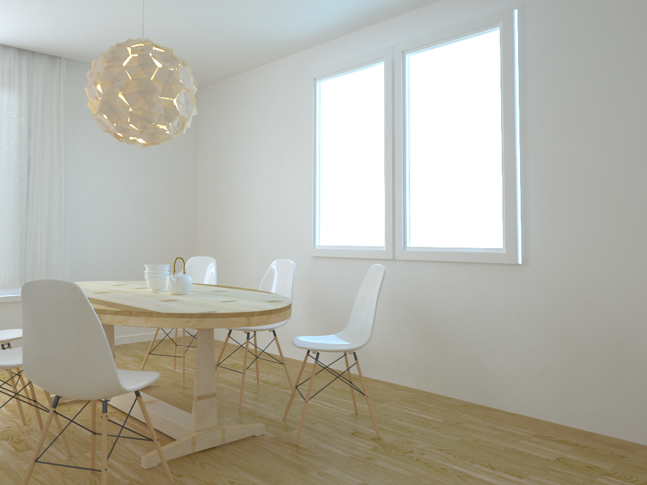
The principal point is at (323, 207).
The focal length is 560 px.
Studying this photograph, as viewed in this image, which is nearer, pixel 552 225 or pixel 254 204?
pixel 552 225

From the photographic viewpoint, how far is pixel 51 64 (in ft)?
16.8

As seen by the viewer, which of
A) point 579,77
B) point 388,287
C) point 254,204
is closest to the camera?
point 579,77

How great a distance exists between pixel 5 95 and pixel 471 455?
15.1 ft

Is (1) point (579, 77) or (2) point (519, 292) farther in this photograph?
(2) point (519, 292)

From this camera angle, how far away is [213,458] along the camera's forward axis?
2.66m

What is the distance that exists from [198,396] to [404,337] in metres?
1.72

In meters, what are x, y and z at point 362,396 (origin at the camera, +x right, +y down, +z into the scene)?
(0.26, 1.26, 3.72)

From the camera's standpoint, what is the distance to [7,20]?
427 cm

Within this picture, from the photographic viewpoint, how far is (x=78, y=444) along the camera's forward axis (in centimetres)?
284

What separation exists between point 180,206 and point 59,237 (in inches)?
51.0

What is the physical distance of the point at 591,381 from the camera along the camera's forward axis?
306cm

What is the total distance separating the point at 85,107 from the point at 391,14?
3079 mm

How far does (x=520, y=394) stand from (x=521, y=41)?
7.02 feet

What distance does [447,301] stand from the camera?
3.75 meters

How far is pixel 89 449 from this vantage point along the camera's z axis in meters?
2.77

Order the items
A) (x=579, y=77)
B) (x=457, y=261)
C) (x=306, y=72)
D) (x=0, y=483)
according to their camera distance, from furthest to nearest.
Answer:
(x=306, y=72) > (x=457, y=261) > (x=579, y=77) > (x=0, y=483)

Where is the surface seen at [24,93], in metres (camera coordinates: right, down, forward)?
(-2.63, -1.01, 4.92)

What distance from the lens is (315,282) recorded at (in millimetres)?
4703

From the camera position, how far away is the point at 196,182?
6.15 meters

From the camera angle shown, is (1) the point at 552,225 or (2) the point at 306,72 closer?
(1) the point at 552,225

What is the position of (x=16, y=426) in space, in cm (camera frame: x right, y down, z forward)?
(-170, 122, 310)

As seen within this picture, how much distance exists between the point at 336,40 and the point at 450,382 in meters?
2.81
